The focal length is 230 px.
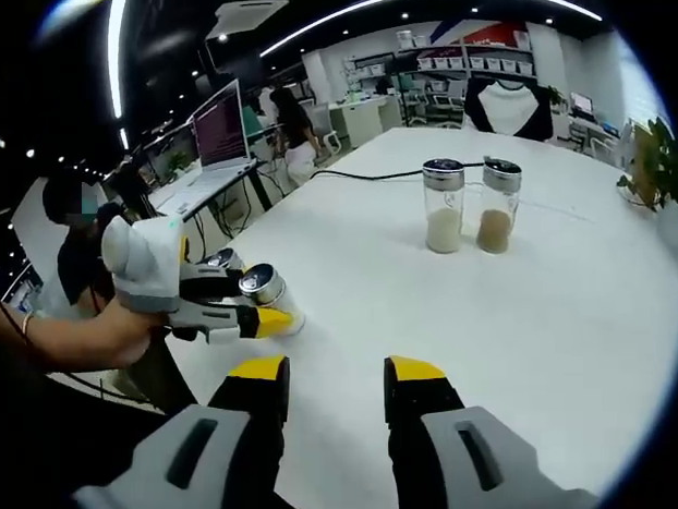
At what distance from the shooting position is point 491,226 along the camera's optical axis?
10.26 inches

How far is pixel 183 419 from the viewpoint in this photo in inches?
1.64

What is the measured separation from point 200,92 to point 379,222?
1907 millimetres

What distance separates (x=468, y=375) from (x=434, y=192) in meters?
0.208

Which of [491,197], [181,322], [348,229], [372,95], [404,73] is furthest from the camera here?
[372,95]

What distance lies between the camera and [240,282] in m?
0.226

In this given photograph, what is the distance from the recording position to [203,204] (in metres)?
0.459

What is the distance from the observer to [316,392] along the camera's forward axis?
0.666 feet

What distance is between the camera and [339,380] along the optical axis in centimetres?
20.8

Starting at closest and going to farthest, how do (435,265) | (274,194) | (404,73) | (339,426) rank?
(339,426) < (435,265) < (274,194) < (404,73)

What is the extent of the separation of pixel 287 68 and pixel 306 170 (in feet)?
15.747

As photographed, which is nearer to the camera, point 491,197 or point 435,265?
point 491,197

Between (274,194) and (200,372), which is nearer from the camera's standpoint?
(200,372)

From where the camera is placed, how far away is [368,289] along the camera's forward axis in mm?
294

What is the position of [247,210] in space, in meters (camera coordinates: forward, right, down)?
(2.166, -0.918, -0.442)

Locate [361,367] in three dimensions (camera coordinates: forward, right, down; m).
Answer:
(0.215, 0.023, 0.116)

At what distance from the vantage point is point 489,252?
280 millimetres

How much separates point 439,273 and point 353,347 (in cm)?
14.6

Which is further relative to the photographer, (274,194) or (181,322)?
(274,194)

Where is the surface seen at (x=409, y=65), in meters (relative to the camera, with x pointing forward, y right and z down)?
(2.474, 1.073, -2.848)

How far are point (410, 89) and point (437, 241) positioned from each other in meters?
3.657

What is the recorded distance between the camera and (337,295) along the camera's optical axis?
0.979 feet

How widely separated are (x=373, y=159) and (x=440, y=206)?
469 mm
